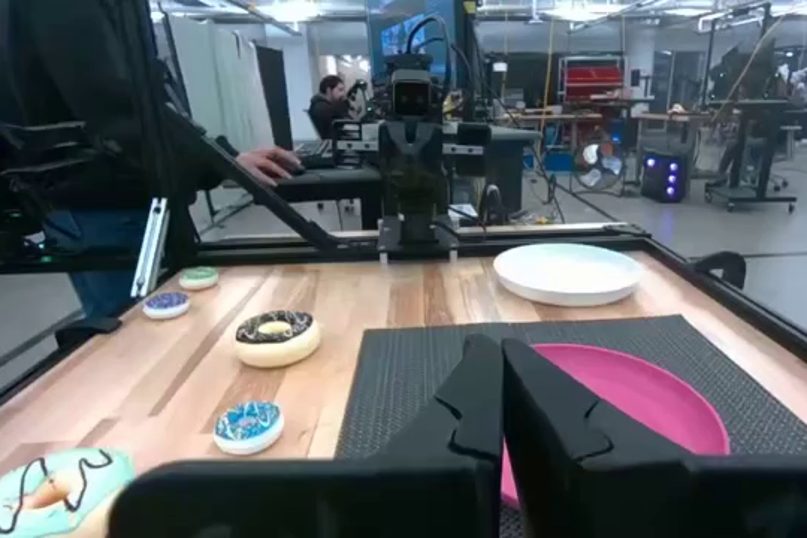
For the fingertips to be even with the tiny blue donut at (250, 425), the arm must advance 20 cm.
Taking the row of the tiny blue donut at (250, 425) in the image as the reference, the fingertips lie above it.
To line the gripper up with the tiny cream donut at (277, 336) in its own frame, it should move 18 cm left and 16 cm down.
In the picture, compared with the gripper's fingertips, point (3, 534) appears lower.
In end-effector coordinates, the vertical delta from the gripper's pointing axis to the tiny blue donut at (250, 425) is 17 cm down.
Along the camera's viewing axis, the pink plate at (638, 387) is 40 cm out.
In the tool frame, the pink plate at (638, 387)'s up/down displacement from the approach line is 17 cm down.
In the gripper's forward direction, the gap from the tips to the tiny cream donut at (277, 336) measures 31 cm.
